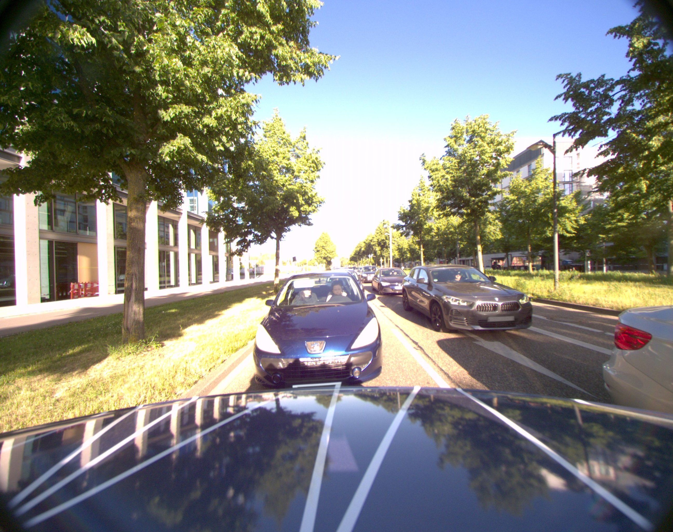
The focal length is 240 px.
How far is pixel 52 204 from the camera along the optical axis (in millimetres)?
5283

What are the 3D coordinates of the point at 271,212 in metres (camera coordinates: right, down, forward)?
(-3.26, -2.75, 11.67)

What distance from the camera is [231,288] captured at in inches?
842

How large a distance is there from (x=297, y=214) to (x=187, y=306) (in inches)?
318

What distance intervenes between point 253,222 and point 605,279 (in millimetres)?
22681

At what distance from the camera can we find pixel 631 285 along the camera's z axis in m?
13.7

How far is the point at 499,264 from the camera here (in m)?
66.1

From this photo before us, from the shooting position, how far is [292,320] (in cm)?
347

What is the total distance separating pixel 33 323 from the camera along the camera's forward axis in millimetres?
8014

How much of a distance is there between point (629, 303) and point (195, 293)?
21.4 metres

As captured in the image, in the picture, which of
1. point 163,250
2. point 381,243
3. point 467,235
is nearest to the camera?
point 163,250

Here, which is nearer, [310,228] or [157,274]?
[310,228]

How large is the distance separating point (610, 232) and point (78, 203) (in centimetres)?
4134

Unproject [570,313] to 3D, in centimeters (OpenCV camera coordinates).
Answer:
(719, 139, 732)

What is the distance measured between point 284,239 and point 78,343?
10.6 meters

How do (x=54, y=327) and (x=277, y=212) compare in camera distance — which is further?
(x=277, y=212)

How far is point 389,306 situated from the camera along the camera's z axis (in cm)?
962

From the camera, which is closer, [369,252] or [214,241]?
[214,241]

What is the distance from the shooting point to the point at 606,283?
15083mm

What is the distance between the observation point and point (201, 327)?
22.2ft

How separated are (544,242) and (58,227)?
163 feet

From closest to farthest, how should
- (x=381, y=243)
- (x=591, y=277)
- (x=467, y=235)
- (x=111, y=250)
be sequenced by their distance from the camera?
(x=111, y=250) < (x=591, y=277) < (x=467, y=235) < (x=381, y=243)

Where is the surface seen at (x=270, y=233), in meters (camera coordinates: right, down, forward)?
(-4.20, -2.19, 14.81)
